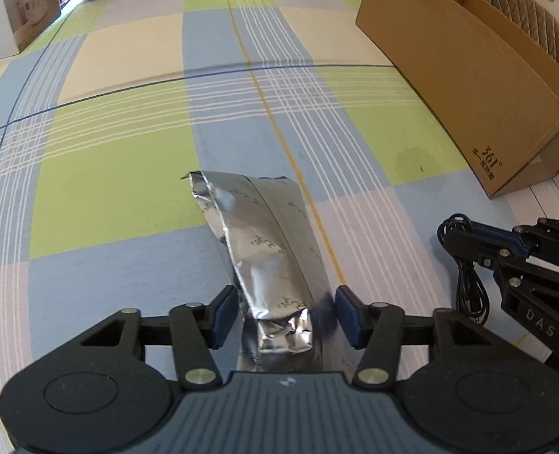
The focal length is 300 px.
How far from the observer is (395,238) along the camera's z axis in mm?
209

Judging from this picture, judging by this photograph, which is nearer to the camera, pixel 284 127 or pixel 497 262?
pixel 497 262

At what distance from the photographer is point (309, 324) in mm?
110

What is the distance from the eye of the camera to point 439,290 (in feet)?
0.633

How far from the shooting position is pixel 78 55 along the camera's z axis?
26.6 centimetres

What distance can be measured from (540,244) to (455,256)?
0.066 metres

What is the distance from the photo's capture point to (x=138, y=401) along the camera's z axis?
49 millimetres

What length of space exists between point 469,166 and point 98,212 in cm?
34.8

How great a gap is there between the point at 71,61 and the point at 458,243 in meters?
0.454

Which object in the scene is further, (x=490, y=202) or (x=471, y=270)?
(x=490, y=202)

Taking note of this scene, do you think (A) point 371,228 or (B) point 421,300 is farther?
(A) point 371,228

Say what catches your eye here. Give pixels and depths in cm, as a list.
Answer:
- checked cloth (115, 167): 20.4 cm
- foil pouch (262, 246): 12.5 cm

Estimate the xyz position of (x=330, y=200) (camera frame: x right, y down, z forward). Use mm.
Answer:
(38, -20, 217)

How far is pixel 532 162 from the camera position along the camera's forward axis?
0.189 m

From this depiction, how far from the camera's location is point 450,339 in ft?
0.229

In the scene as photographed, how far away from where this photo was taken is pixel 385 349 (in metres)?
0.071

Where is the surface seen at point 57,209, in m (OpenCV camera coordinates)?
(-0.172, -0.012, 0.180)

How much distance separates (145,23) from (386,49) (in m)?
0.339
